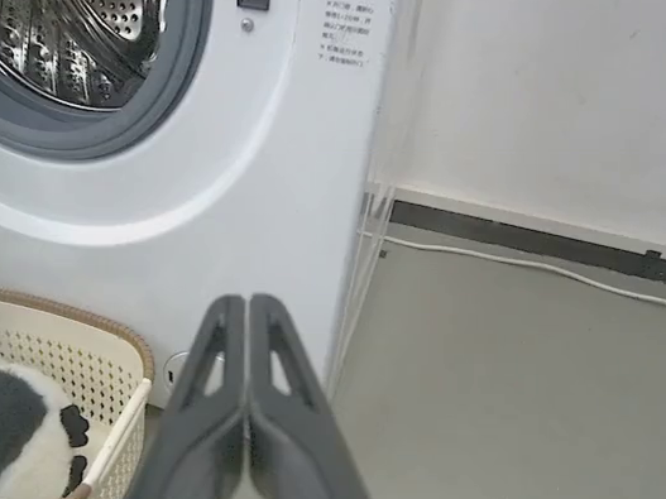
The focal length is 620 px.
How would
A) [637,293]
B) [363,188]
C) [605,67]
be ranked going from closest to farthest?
[363,188] → [605,67] → [637,293]

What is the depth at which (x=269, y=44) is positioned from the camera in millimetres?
433

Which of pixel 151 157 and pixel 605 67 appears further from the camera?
pixel 605 67

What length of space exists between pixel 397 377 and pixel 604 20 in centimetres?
52.9

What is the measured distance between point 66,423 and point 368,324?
45.3cm

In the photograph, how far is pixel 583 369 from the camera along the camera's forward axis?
34.19 inches

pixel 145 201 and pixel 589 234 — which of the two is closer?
pixel 145 201

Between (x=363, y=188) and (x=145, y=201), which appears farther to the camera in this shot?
(x=145, y=201)

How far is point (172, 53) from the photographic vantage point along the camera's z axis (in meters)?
0.448

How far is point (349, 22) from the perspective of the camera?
39.6 cm

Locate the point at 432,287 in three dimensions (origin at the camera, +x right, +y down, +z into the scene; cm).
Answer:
(14.7, 5.7, 97.5)

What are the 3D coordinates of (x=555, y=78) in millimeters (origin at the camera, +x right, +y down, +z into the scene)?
(298, -233, 914)

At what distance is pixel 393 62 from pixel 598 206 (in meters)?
0.673

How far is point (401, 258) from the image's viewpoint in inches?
40.38

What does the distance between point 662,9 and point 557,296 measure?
40.4cm

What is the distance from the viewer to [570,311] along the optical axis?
3.175 feet

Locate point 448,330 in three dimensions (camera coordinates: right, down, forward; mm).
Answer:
(157, 113, 902)

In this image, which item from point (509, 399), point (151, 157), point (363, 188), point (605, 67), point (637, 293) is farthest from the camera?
point (637, 293)

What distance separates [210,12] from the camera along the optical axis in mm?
436

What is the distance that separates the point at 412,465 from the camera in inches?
27.79

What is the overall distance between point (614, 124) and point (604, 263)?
0.228 meters

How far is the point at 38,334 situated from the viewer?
620mm

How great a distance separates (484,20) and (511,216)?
30.3 cm
